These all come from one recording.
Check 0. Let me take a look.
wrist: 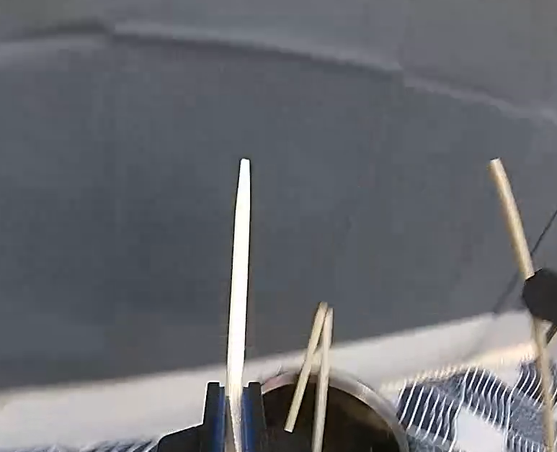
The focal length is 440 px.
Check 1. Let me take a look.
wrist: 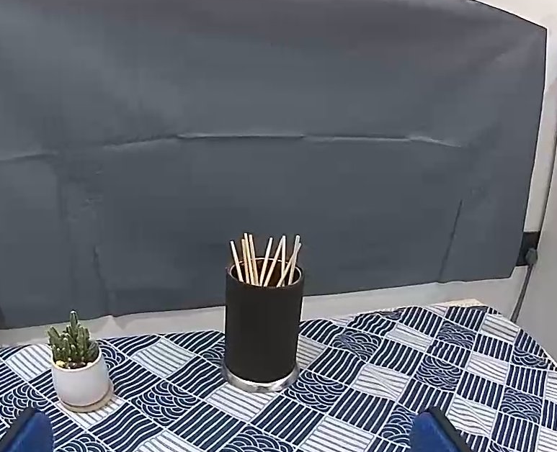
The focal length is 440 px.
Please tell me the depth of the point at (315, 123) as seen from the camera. Roughly 73.9 centimeters.
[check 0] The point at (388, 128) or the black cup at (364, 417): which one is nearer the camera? The black cup at (364, 417) is closest.
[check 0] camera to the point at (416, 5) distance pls The camera is 29.1 centimeters from the point at (416, 5).
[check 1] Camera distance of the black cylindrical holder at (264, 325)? Roughly 56.8 centimeters.
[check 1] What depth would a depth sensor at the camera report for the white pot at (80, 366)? Estimated at 51.5 centimeters.
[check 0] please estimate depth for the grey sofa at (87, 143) It's roughly 25.4 centimeters from the lens.
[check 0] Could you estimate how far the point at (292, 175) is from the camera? 33.2 centimeters.
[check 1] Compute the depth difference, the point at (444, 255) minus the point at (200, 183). About 20.5 centimeters further away.
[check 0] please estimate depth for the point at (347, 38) I'd say 28.7 centimeters.
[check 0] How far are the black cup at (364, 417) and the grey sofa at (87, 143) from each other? It's about 23.9 centimeters.
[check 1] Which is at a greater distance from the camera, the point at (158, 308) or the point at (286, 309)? The point at (158, 308) sits farther back.
